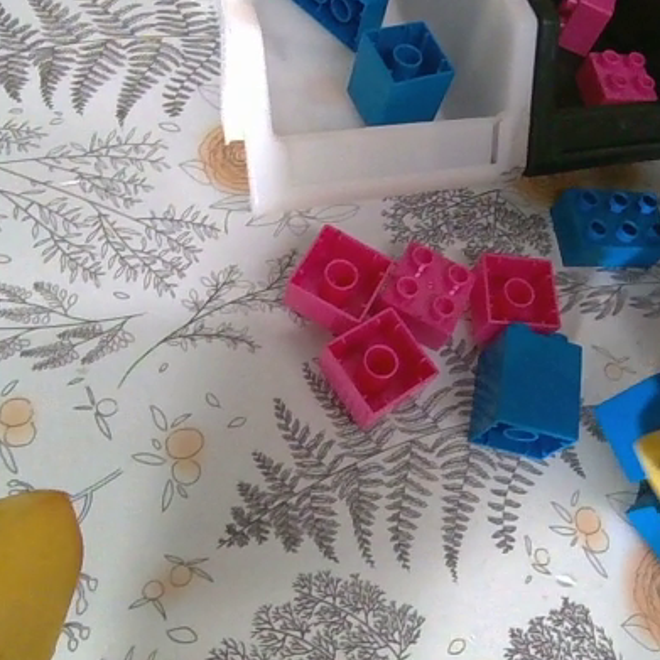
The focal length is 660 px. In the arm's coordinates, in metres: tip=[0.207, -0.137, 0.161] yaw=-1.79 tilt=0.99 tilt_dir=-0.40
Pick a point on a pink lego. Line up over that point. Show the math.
Pink lego: pixel (377, 365)
Spot straight below the gripper: (290, 594)
Error right in the picture: about 0.025 m
Error up in the picture: about 0.076 m
Picture right, in the arm's axes = (cos(yaw), sin(yaw)) = (cos(-1.79), sin(-1.79)) = (-0.217, -0.976)
Picture up, in the arm's axes = (-sin(yaw), cos(yaw)) = (0.976, -0.217)
Move = error right * picture right + error up * picture up = 0.025 * (-0.217, -0.976) + 0.076 * (0.976, -0.217) = (0.069, -0.041) m
New position = tip + move = (0.207, -0.137) + (0.069, -0.041) = (0.276, -0.178) m
Distance to move = sqrt(0.069^2 + (-0.041)^2) = 0.080 m
Lined up before the move (within 0.02 m)? 0.080 >= 0.02, so no
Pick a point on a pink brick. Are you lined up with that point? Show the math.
Pink brick: pixel (331, 289)
Spot straight below the gripper: (290, 594)
Error right in the picture: about 0.007 m
Error up in the picture: about 0.104 m
Picture right, in the arm's axes = (cos(yaw), sin(yaw)) = (cos(-1.79), sin(-1.79)) = (-0.217, -0.976)
Picture up, in the arm's axes = (-sin(yaw), cos(yaw)) = (0.976, -0.217)
Move = error right * picture right + error up * picture up = 0.007 * (-0.217, -0.976) + 0.104 * (0.976, -0.217) = (0.100, -0.029) m
New position = tip + move = (0.207, -0.137) + (0.100, -0.029) = (0.307, -0.166) m
Distance to move = sqrt(0.100^2 + (-0.029)^2) = 0.104 m
Lined up (within 0.02 m)? 0.104 >= 0.02, so no
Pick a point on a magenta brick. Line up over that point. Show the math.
Magenta brick: pixel (586, 7)
Spot straight below the gripper: (290, 594)
Error right in the picture: about 0.136 m
Error up in the picture: about 0.282 m
Picture right, in the arm's axes = (cos(yaw), sin(yaw)) = (cos(-1.79), sin(-1.79)) = (-0.217, -0.976)
Picture up, in the arm's axes = (-sin(yaw), cos(yaw)) = (0.976, -0.217)
Move = error right * picture right + error up * picture up = 0.136 * (-0.217, -0.976) + 0.282 * (0.976, -0.217) = (0.246, -0.194) m
New position = tip + move = (0.207, -0.137) + (0.246, -0.194) = (0.453, -0.331) m
Distance to move = sqrt(0.246^2 + (-0.194)^2) = 0.313 m
Lined up before the move (within 0.02 m)? 0.313 >= 0.02, so no
